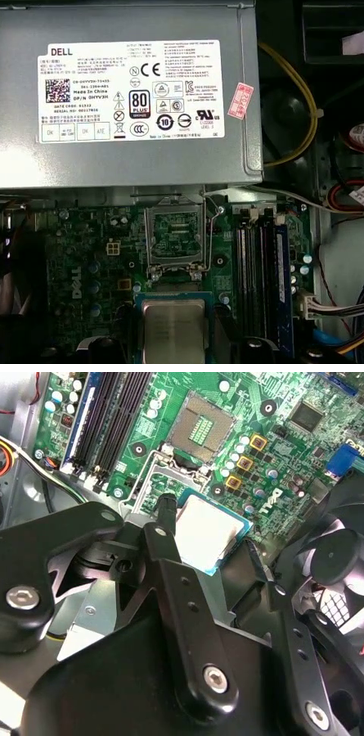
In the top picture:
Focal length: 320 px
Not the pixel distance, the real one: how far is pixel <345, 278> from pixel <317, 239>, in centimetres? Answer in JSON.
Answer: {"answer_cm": 4.5}
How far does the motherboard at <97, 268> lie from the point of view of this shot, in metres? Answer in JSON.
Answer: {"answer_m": 0.264}
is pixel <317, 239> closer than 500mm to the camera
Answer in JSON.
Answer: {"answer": true}
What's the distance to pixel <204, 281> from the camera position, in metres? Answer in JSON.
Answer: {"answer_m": 0.275}
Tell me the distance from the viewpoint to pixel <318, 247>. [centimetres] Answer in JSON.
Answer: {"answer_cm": 29.6}
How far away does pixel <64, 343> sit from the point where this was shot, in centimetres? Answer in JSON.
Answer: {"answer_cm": 25.7}
